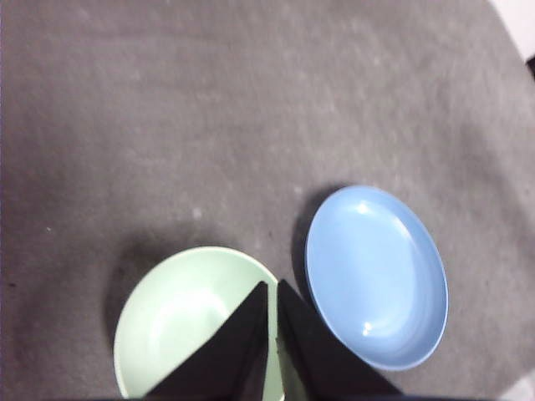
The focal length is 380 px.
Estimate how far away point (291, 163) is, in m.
0.44
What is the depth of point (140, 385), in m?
0.27
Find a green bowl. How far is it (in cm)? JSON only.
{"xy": [180, 321], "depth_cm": 32.2}
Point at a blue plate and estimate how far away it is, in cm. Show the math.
Pixel: (376, 271)
Edge pixels: (327, 198), (426, 357)
Apparent size = √((426 − 327)² + (357 − 198)²) = 187 px
Actual size ≈ 19.8 cm
Depth = focal length × actual size / apparent size = 380 × 19.8 / 187 = 40.2 cm
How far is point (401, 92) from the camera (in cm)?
61.2
